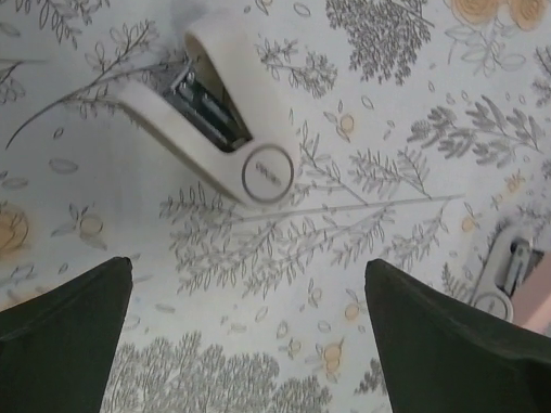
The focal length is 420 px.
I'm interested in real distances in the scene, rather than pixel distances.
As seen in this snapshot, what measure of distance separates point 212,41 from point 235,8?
3.2 cm

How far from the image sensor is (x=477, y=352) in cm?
7.6

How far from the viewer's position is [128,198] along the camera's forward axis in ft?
0.511

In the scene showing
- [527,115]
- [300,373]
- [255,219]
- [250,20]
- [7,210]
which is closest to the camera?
[7,210]

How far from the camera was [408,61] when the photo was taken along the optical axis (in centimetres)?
20.2

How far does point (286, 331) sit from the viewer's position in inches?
8.05

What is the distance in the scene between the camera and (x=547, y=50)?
24.6cm

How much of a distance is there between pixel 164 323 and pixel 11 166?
84mm

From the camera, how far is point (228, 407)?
0.650ft

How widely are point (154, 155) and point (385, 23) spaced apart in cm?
11.9

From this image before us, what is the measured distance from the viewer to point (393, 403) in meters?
0.121

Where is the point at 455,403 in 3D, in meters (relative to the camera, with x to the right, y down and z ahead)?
(0.036, 0.039, 0.085)

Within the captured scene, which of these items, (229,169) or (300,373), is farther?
(300,373)

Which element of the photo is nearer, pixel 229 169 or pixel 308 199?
pixel 229 169

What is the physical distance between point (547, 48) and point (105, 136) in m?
0.244

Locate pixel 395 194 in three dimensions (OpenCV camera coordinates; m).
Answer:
(0.060, -0.006, 0.217)

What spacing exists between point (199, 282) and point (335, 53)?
11.4 cm

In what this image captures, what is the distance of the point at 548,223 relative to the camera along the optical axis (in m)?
0.286

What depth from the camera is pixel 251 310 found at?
7.56 inches

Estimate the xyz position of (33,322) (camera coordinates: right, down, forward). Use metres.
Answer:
(-0.050, 0.024, 0.084)

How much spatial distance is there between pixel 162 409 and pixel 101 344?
0.082 metres

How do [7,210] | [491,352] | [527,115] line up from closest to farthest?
1. [491,352]
2. [7,210]
3. [527,115]
